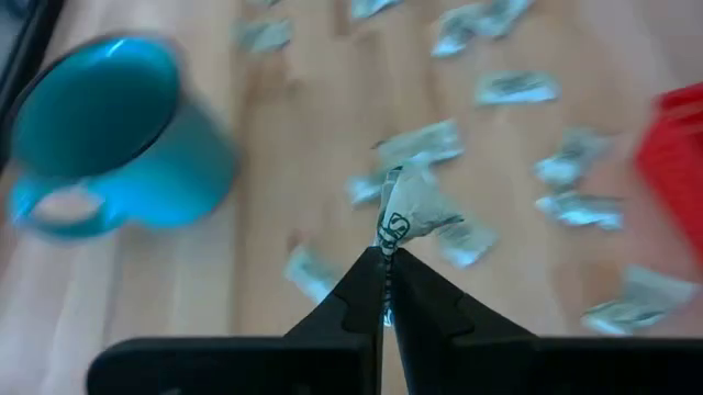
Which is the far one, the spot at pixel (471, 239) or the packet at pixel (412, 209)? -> The spot at pixel (471, 239).
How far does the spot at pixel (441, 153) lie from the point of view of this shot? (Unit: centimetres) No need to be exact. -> 27 cm.
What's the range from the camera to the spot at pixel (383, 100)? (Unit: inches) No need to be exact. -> 12 in.
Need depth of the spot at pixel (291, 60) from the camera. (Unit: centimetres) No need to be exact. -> 33 cm.
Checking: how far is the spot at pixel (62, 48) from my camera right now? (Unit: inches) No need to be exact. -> 15 in.
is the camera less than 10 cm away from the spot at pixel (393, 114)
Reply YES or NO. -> NO.
